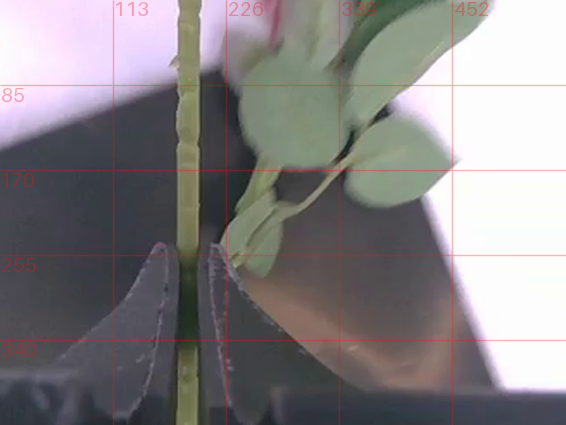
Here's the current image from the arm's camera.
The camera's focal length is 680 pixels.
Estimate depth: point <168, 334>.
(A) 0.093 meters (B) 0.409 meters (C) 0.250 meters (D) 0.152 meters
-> (A) 0.093 meters
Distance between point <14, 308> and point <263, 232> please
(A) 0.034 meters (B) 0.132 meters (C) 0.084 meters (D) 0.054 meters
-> (C) 0.084 meters
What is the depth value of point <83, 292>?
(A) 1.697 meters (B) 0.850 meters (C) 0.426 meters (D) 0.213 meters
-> (D) 0.213 meters
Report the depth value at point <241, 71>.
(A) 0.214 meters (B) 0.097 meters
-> (A) 0.214 meters
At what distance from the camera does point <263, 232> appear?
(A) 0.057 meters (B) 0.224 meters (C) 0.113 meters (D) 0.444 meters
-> (B) 0.224 meters
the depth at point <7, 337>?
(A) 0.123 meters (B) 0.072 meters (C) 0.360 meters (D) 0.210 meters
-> (D) 0.210 meters
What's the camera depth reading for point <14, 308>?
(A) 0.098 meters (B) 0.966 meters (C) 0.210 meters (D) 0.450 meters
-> (C) 0.210 meters
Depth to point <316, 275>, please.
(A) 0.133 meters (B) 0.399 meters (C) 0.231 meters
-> (C) 0.231 meters
